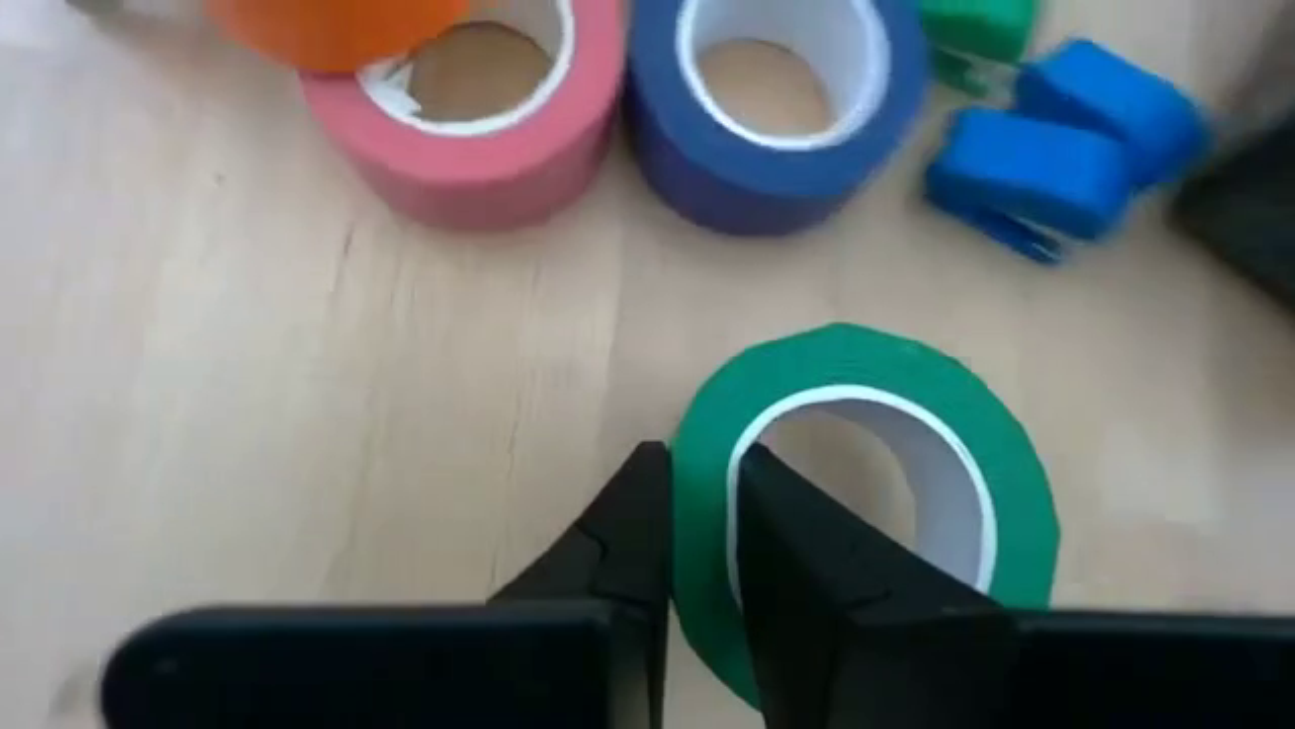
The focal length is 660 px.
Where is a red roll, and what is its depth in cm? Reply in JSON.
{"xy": [488, 173], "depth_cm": 11.9}
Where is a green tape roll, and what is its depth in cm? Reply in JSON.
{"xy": [846, 371], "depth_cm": 10.4}
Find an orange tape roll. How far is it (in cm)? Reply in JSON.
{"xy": [316, 33], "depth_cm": 10.7}
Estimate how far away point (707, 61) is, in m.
0.15
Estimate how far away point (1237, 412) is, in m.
0.15
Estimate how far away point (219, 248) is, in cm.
13.5
